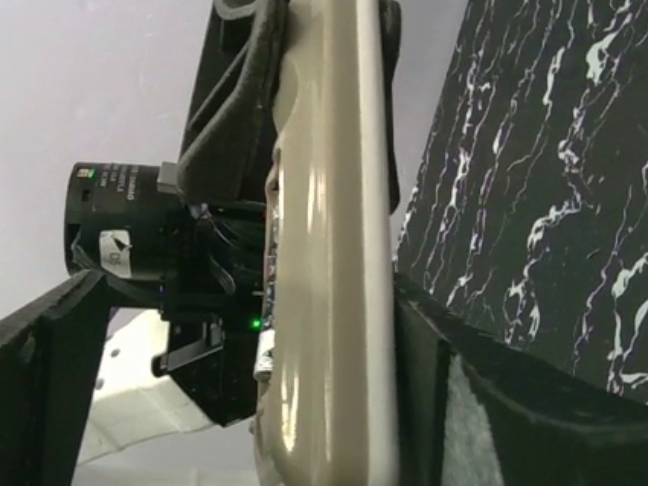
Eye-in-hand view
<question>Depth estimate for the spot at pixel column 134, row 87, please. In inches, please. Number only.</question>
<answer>28</answer>
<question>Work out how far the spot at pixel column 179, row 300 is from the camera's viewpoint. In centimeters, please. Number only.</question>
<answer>32</answer>
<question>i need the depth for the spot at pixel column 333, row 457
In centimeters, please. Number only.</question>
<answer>11</answer>
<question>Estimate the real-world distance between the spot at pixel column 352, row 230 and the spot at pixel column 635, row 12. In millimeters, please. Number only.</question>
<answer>490</answer>
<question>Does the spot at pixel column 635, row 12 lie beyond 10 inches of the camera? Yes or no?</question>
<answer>yes</answer>
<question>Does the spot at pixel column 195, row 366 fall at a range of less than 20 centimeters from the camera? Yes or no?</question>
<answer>no</answer>
